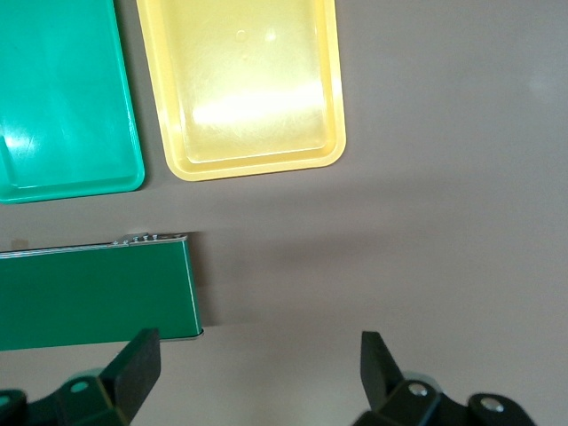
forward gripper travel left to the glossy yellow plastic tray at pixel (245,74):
0.368 meters
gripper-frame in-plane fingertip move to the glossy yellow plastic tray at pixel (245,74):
left: 0.046 meters, up: 0.224 meters
